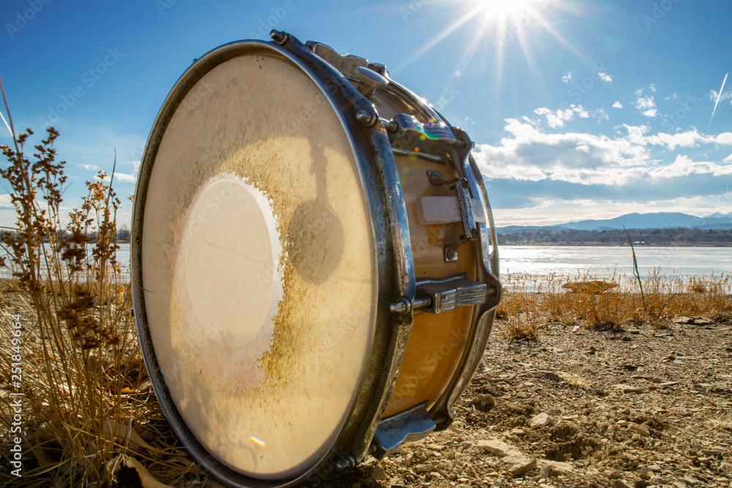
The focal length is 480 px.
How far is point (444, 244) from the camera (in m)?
0.363
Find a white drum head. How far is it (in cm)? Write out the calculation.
Location: (260, 267)
Opposite edges: (251, 53), (269, 478)
Apparent size = sqrt((269 - 251)^2 + (478 - 53)^2) = 425 px
Real size ≈ 34.0 cm
Distance = focal length * real size / apparent size = 480 * 34.0 / 425 = 38.4 cm
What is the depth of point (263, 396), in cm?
38.0
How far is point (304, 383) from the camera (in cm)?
35.2
